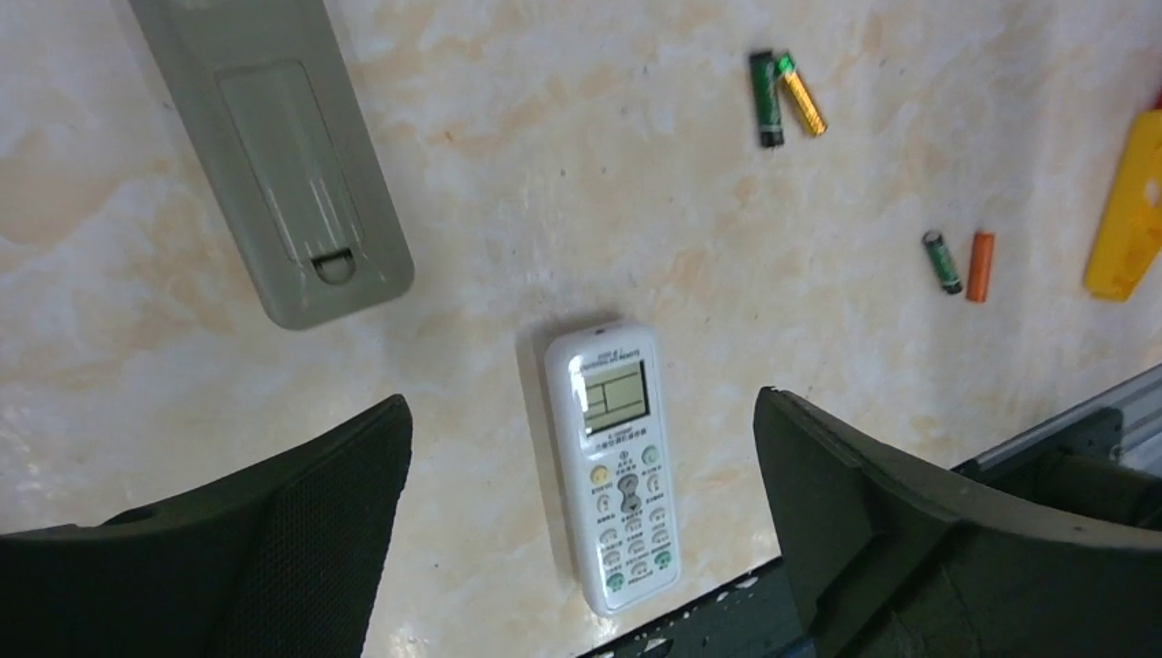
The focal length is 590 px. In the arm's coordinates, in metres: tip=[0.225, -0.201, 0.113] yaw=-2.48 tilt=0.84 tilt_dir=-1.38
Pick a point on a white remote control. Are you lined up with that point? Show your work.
White remote control: pixel (599, 359)
Spot straight below the gripper: (478, 345)
Offset right in the image ≈ 0.044 m
Offset up in the image ≈ -0.007 m
Image right, in the arm's axes = (cos(yaw), sin(yaw)) = (cos(-2.48), sin(-2.48)) = (-0.789, -0.614)
Image up, in the arm's axes = (-sin(yaw), cos(yaw)) = (0.614, -0.789)
Move = offset right × image right + offset up × image up = 0.044 × (-0.789, -0.614) + (-0.007) × (0.614, -0.789) = (-0.039, -0.021) m
Goal = tip + move = (0.225, -0.201) + (-0.039, -0.021) = (0.186, -0.222) m
Length of the move = √((-0.039)² + (-0.021)²) = 0.044 m
Lined up (within 0.02 m)? 0.044 ≥ 0.02, so no
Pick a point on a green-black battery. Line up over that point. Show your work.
Green-black battery: pixel (763, 71)
Spot straight below the gripper: (478, 345)
Offset right in the image ≈ 0.129 m
Offset up in the image ≈ 0.117 m
Image right, in the arm's axes = (cos(yaw), sin(yaw)) = (cos(-2.48), sin(-2.48)) = (-0.789, -0.614)
Image up, in the arm's axes = (-sin(yaw), cos(yaw)) = (0.614, -0.789)
Move = offset right × image right + offset up × image up = 0.129 × (-0.789, -0.614) + 0.117 × (0.614, -0.789) = (-0.030, -0.172) m
Goal = tip + move = (0.225, -0.201) + (-0.030, -0.172) = (0.195, -0.373) m
Length of the move = √((-0.030)² + (-0.172)²) = 0.175 m
Lined up to begin with (within 0.02 m)? 0.175 ≥ 0.02, so no
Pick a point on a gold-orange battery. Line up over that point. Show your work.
Gold-orange battery: pixel (809, 110)
Spot straight below the gripper: (478, 345)
Offset right in the image ≈ 0.158 m
Offset up in the image ≈ 0.104 m
Image right, in the arm's axes = (cos(yaw), sin(yaw)) = (cos(-2.48), sin(-2.48)) = (-0.789, -0.614)
Image up, in the arm's axes = (-sin(yaw), cos(yaw)) = (0.614, -0.789)
Move = offset right × image right + offset up × image up = 0.158 × (-0.789, -0.614) + 0.104 × (0.614, -0.789) = (-0.061, -0.179) m
Goal = tip + move = (0.225, -0.201) + (-0.061, -0.179) = (0.164, -0.380) m
Length of the move = √((-0.061)² + (-0.179)²) = 0.189 m
Lined up to begin with (within 0.02 m)? 0.189 ≥ 0.02, so no
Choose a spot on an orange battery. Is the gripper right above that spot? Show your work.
Orange battery: pixel (981, 240)
Spot straight below the gripper: (478, 345)
Offset right in the image ≈ 0.316 m
Offset up in the image ≈ 0.045 m
Image right, in the arm's axes = (cos(yaw), sin(yaw)) = (cos(-2.48), sin(-2.48)) = (-0.789, -0.614)
Image up, in the arm's axes = (-sin(yaw), cos(yaw)) = (0.614, -0.789)
Move = offset right × image right + offset up × image up = 0.316 × (-0.789, -0.614) + 0.045 × (0.614, -0.789) = (-0.222, -0.230) m
Goal = tip + move = (0.225, -0.201) + (-0.222, -0.230) = (0.003, -0.431) m
Length of the move = √((-0.222)² + (-0.230)²) = 0.320 m
Lined up (within 0.02 m)? 0.320 ≥ 0.02, so no
